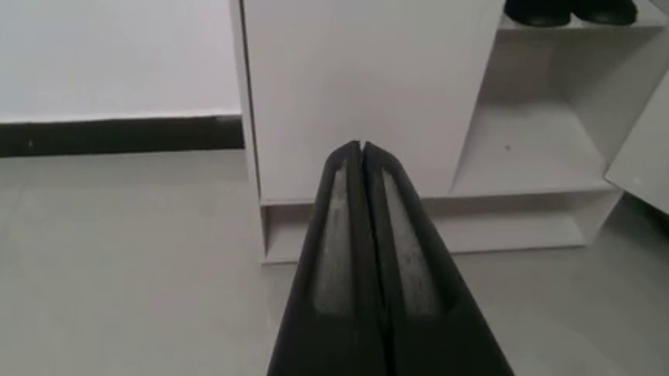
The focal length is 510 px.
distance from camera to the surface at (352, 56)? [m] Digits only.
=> 0.502
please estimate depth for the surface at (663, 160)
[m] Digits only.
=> 0.635
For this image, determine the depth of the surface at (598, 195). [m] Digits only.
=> 0.747
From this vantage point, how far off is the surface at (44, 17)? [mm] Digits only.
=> 719
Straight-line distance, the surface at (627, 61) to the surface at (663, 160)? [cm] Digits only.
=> 13.9
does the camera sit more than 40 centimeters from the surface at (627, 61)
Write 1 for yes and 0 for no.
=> 1
